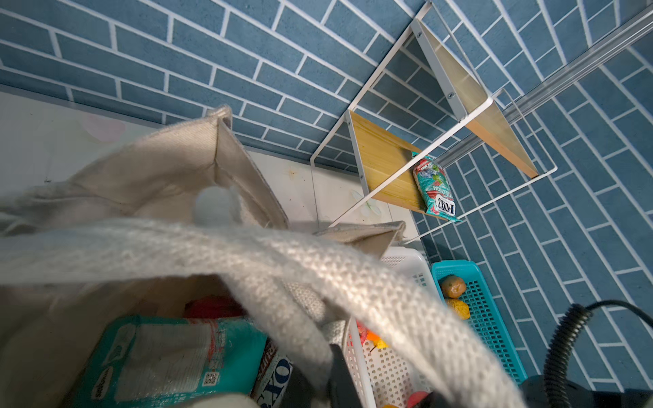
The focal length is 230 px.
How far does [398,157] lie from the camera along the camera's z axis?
21.08 inches

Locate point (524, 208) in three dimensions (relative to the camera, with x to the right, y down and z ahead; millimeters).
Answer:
(557, -37, 613)

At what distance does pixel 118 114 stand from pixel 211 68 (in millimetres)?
185

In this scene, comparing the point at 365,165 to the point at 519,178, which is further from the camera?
the point at 519,178

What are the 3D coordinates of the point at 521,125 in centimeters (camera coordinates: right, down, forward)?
(56.0, -24.9, 62.6)

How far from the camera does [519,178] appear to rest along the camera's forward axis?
0.628m

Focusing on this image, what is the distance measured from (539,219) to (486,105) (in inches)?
20.14

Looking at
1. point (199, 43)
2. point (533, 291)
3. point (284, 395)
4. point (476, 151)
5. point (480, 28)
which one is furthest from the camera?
point (476, 151)

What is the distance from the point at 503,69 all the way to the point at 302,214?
54.4 cm

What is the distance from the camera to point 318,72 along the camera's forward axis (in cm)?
41.7

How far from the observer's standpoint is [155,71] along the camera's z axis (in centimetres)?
35.4

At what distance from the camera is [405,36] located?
1.278 feet

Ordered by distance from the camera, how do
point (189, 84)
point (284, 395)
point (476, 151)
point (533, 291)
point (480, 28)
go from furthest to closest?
point (476, 151)
point (533, 291)
point (480, 28)
point (189, 84)
point (284, 395)

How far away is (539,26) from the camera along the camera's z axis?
43.8 cm

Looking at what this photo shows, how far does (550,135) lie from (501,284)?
384 mm

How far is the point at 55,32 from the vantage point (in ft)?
0.947

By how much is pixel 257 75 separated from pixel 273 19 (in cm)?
8.6

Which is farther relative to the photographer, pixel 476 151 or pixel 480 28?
pixel 476 151

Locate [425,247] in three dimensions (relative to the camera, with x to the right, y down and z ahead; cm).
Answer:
(39.7, 8.5, 83.6)

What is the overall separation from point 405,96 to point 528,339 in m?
0.656

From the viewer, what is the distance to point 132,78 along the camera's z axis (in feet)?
1.163

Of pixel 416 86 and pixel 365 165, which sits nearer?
pixel 365 165

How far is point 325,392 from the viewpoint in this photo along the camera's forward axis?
0.067 metres
